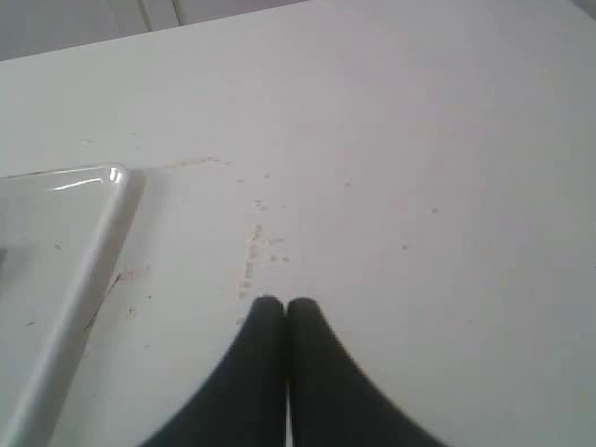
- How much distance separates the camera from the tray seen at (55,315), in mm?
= 357
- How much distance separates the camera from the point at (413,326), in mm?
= 313
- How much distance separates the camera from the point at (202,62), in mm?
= 622
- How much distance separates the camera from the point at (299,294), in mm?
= 342
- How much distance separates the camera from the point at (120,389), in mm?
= 311
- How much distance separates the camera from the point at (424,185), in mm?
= 399
